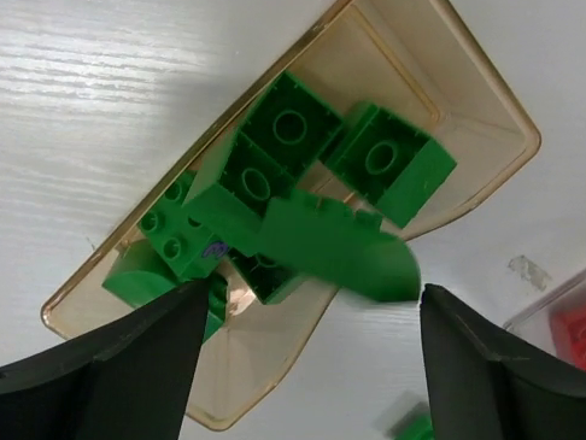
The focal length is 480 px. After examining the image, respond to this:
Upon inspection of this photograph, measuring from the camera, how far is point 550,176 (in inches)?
8.98

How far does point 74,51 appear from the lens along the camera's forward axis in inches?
7.48

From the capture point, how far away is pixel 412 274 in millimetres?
149

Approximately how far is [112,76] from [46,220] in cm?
6.9

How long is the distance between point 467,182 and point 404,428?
6.80 inches

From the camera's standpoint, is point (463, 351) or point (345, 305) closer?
point (463, 351)

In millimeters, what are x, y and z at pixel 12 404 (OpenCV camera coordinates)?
(-37, 24, 63)

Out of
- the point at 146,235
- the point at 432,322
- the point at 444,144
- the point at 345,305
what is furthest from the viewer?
the point at 345,305

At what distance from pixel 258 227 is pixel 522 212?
0.148 m

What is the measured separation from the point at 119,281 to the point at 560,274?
0.222m

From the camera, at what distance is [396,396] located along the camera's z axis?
265mm

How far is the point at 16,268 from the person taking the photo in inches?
8.56

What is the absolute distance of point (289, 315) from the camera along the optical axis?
19.7cm

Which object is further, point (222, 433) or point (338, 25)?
point (222, 433)

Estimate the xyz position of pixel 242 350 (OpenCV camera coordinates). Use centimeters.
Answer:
(-2.2, 5.8, 20.9)

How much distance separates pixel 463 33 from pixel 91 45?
0.454 ft

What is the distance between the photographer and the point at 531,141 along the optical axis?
5.96 inches

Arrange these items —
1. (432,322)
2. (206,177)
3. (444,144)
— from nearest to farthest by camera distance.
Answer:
(432,322), (206,177), (444,144)

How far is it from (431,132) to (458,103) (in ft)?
0.067

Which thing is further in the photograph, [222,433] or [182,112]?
[222,433]

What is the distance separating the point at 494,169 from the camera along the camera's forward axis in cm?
16.1

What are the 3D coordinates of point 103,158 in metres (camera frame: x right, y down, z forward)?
(-0.079, -0.026, 0.205)

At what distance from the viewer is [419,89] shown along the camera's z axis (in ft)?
0.676
